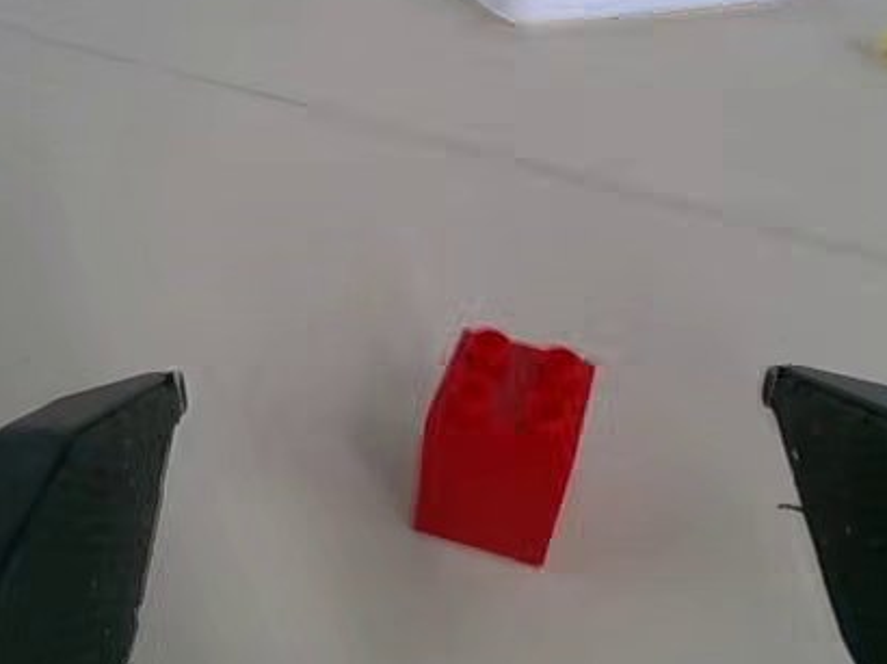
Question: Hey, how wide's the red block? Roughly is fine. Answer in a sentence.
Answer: To grasp the red block, the gripper must open about 1 inch.

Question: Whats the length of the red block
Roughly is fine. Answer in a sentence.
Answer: The overall length of the red block works out to 2 inches.

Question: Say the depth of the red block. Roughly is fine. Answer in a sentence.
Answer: The camera sees the red block at a depth of 6 inches.

